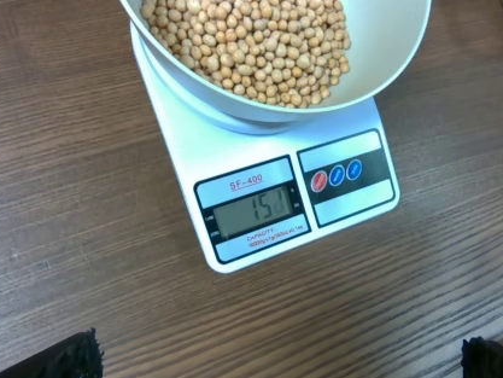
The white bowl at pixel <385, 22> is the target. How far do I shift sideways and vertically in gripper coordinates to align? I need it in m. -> 0.056 m to the right; 0.075 m up
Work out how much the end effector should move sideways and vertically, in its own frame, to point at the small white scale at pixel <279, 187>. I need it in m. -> 0.009 m to the left; 0.025 m down
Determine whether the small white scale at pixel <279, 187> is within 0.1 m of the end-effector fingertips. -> No
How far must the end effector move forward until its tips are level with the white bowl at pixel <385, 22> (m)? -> 0.190 m
